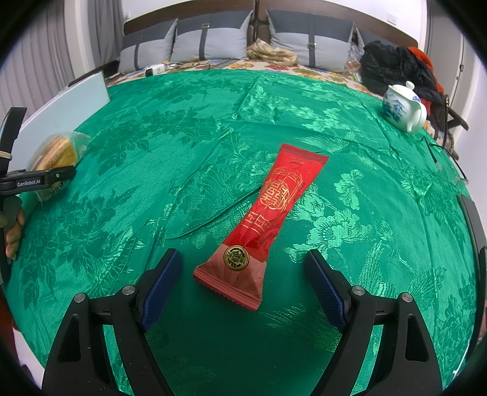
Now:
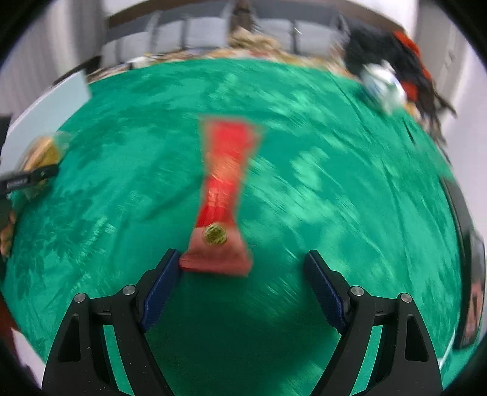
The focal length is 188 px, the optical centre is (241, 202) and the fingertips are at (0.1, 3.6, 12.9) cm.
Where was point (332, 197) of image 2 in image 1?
[368, 216]
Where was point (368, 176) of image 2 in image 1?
[398, 195]
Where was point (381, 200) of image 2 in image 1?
[411, 220]
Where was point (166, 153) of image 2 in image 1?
[198, 163]
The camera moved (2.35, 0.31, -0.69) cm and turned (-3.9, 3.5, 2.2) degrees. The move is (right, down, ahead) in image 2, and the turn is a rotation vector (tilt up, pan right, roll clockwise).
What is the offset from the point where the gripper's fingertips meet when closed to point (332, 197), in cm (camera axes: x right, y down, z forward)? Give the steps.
Match in image 1: (368, 216)
Lens distortion: too large to triangulate
Depth by eye ≈ 14.9 cm
Right of the camera ≈ 7.9 cm
Down from the camera ≈ -0.4 cm
Offset = (right, down, depth) - fingertips = (7.9, -0.4, 14.9) - (0.1, 3.6, 12.9) = (7.8, -4.0, 2.0) cm
Between the fingers? no
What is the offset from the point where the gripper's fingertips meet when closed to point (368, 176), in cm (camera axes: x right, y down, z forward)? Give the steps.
Match in image 1: (398, 195)
Lens distortion: too large to triangulate
Depth by eye ≈ 16.3 cm
Right of the camera ≈ 13.4 cm
Down from the camera ≈ -2.7 cm
Offset = (right, down, depth) - fingertips = (13.4, -2.7, 16.3) - (0.1, 3.6, 12.9) = (13.3, -6.3, 3.4) cm
Between the fingers? no
